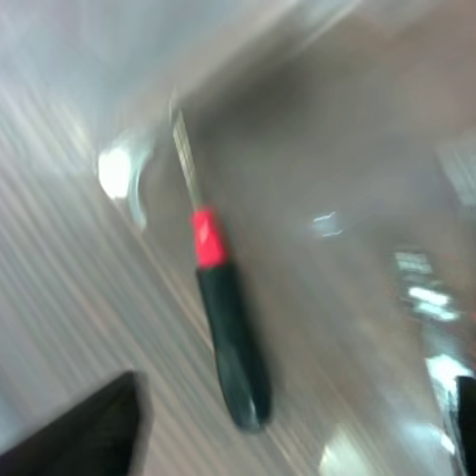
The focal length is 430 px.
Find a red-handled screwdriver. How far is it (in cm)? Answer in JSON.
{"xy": [241, 368], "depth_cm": 18.0}
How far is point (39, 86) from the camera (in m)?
0.198
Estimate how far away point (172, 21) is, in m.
0.182
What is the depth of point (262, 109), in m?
0.181
